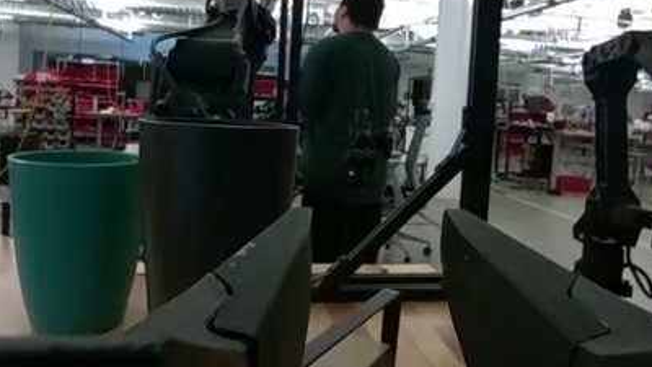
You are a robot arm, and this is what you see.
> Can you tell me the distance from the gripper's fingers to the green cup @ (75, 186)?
Estimated at 9 in.
